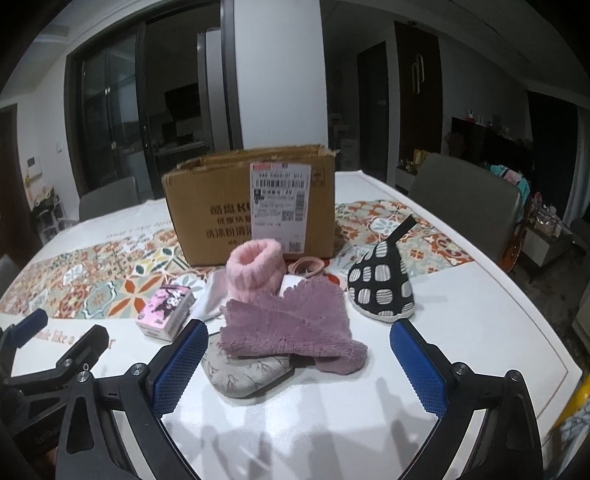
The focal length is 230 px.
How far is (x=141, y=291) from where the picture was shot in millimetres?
290

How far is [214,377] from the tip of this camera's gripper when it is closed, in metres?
0.105

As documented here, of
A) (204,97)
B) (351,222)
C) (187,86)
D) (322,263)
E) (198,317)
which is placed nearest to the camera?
(198,317)

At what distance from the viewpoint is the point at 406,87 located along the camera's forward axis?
181.1 centimetres

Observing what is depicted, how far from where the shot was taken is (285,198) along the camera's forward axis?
0.278 meters

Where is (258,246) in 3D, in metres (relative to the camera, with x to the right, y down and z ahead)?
(-0.051, -0.010, 0.288)

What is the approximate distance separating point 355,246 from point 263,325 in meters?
0.227

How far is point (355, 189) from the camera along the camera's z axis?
602mm

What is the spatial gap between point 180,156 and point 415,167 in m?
3.247

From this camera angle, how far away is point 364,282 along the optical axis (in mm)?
242

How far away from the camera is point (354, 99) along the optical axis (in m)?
2.908

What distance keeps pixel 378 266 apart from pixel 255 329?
0.135 metres

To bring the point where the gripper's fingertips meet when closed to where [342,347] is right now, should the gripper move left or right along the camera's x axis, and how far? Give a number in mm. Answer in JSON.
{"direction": "right", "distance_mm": 34}

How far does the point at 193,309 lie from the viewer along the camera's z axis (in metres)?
0.248

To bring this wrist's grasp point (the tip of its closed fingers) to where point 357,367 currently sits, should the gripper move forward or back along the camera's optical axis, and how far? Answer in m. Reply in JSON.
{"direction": "forward", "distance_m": 0.051}

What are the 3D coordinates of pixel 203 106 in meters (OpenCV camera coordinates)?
(-0.725, -1.126, 1.361)

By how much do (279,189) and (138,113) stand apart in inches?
68.13

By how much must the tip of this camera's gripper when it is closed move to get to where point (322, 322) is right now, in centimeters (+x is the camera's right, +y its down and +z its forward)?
(2.2, 2.8, 7.9)

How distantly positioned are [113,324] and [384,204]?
58.9 centimetres

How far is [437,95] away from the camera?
6.064ft

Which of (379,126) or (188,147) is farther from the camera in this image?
(188,147)

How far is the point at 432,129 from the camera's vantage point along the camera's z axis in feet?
6.880

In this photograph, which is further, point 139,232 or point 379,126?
point 379,126

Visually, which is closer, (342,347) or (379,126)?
(342,347)

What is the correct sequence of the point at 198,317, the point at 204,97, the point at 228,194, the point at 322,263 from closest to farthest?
the point at 198,317
the point at 228,194
the point at 322,263
the point at 204,97

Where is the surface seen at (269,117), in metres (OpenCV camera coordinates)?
(-0.188, -0.900, 1.294)

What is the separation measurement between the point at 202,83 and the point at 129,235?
1.492m
